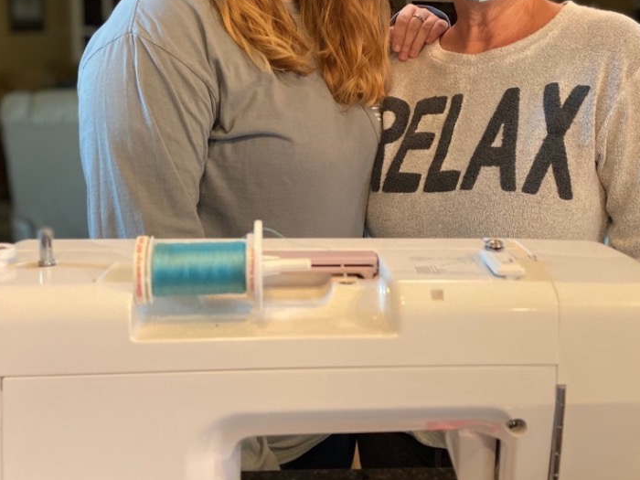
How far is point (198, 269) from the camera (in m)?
0.587
